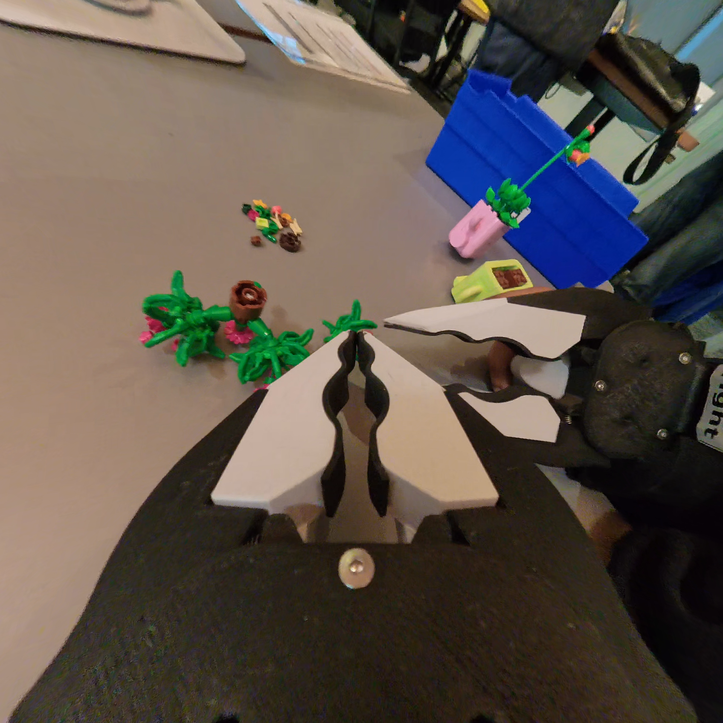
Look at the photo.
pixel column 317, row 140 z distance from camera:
12.8 inches.
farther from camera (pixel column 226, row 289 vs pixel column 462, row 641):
Pixel column 226, row 289.
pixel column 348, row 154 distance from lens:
13.4 inches.
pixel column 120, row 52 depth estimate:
9.8 inches.
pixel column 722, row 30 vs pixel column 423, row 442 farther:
Pixel column 722, row 30.
